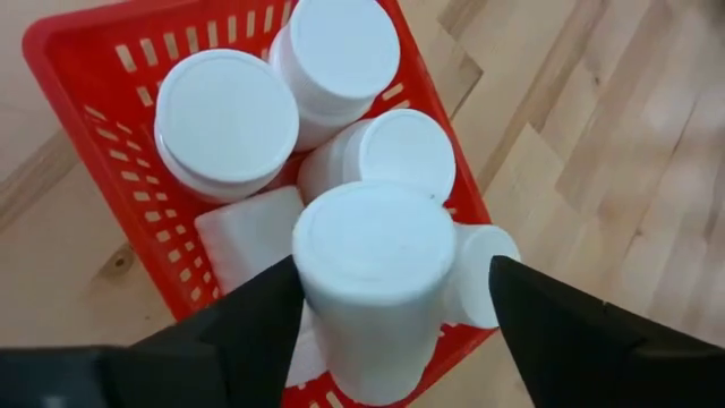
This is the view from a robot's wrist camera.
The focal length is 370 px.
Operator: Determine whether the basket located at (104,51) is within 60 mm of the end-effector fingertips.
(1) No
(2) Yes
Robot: (1)
